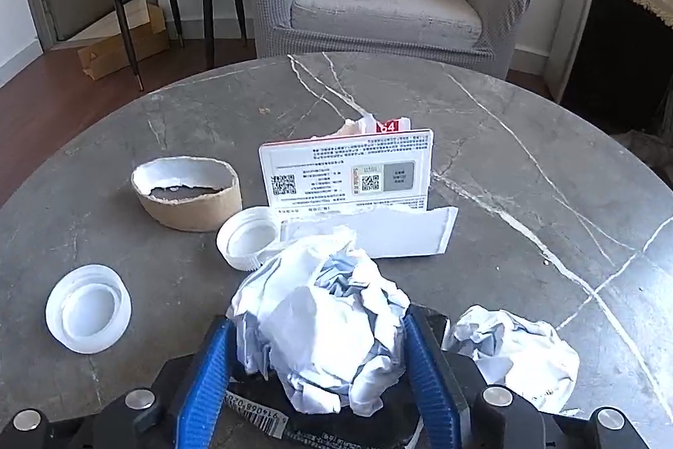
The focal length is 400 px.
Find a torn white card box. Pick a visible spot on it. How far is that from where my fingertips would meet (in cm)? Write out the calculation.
Where the fingertips would meet: at (320, 326), depth ≈ 12.9 cm
Torn white card box: at (335, 172), depth ≈ 17.4 cm
Ahead = object depth - fingertip depth = 17.4 - 12.9 = 4.5 cm
Right of the fingertips ≈ 0.7 cm
Down from the fingertips ≈ -5.5 cm
Distance = √(ahead² + right² + down²) = √(4.5² + 0.7² + (-5.5)²) = 7.1 cm
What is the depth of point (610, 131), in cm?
119.0
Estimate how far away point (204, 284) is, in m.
0.17
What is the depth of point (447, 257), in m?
0.18
